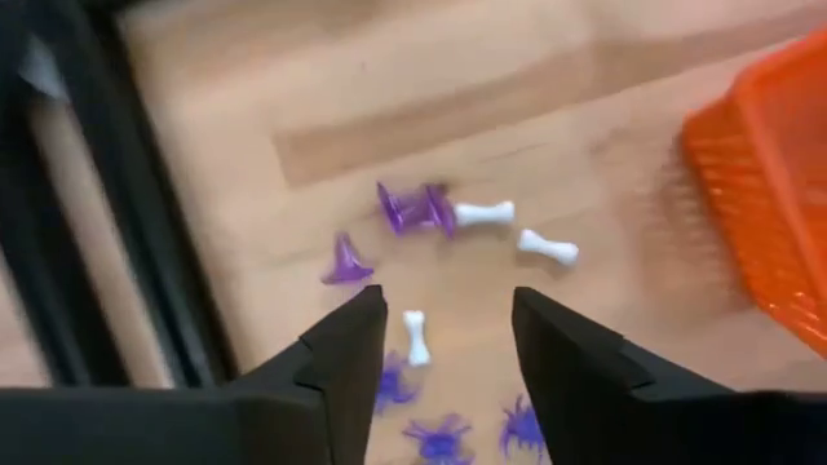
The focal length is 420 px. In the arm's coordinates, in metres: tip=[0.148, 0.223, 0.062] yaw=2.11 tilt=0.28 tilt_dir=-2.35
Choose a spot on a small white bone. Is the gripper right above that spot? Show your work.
Small white bone: at (472, 213)
Where the gripper would land: (452, 266)
Offset right in the image ≈ 0.008 m
Offset up in the image ≈ 0.023 m
Image right, in the arm's axes = (cos(yaw), sin(yaw)) = (cos(2.11), sin(2.11)) = (-0.513, 0.858)
Image up, in the arm's axes = (-sin(yaw), cos(yaw)) = (-0.858, -0.513)
Move = offset right × image right + offset up × image up = 0.008 × (-0.513, 0.858) + 0.023 × (-0.858, -0.513) = (-0.024, -0.005) m
Target = tip + move = (0.148, 0.223) + (-0.024, -0.005) = (0.124, 0.218) m
Distance to move = √((-0.024)² + (-0.005)²) = 0.025 m
Lined up (within 0.02 m)? 0.025 ≥ 0.02, so no
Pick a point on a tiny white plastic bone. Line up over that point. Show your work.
Tiny white plastic bone: at (411, 317)
Where the gripper would land: (452, 266)
Offset right in the image ≈ -0.018 m
Offset up in the image ≈ -0.023 m
Image right, in the arm's axes = (cos(yaw), sin(yaw)) = (cos(2.11), sin(2.11)) = (-0.513, 0.858)
Image up, in the arm's axes = (-sin(yaw), cos(yaw)) = (-0.858, -0.513)
Move = offset right × image right + offset up × image up = -0.018 × (-0.513, 0.858) + (-0.023) × (-0.858, -0.513) = (0.029, -0.004) m
Target = tip + move = (0.148, 0.223) + (0.029, -0.004) = (0.177, 0.219) m
Distance to move = √(0.029² + (-0.004)²) = 0.029 m
Lined up to begin with (within 0.02 m)? 0.029 ≥ 0.02, so no
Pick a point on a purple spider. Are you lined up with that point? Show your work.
Purple spider: at (441, 441)
Where the gripper would land: (452, 266)
Offset right in the image ≈ -0.005 m
Offset up in the image ≈ -0.082 m
Image right, in the arm's axes = (cos(yaw), sin(yaw)) = (cos(2.11), sin(2.11)) = (-0.513, 0.858)
Image up, in the arm's axes = (-sin(yaw), cos(yaw)) = (-0.858, -0.513)
Move = offset right × image right + offset up × image up = -0.005 × (-0.513, 0.858) + (-0.082) × (-0.858, -0.513) = (0.073, 0.038) m
Target = tip + move = (0.148, 0.223) + (0.073, 0.038) = (0.221, 0.261) m
Distance to move = √(0.073² + 0.038²) = 0.082 m
Lined up (within 0.02 m)? 0.082 ≥ 0.02, so no
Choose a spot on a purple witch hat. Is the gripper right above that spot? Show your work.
Purple witch hat: at (349, 271)
Where the gripper would land: (452, 266)
Offset right in the image ≈ -0.045 m
Offset up in the image ≈ -0.002 m
Image right, in the arm's axes = (cos(yaw), sin(yaw)) = (cos(2.11), sin(2.11)) = (-0.513, 0.858)
Image up, in the arm's axes = (-sin(yaw), cos(yaw)) = (-0.858, -0.513)
Move = offset right × image right + offset up × image up = -0.045 × (-0.513, 0.858) + (-0.002) × (-0.858, -0.513) = (0.025, -0.038) m
Target = tip + move = (0.148, 0.223) + (0.025, -0.038) = (0.173, 0.185) m
Distance to move = √(0.025² + (-0.038)²) = 0.045 m
Lined up (within 0.02 m)? 0.045 ≥ 0.02, so no
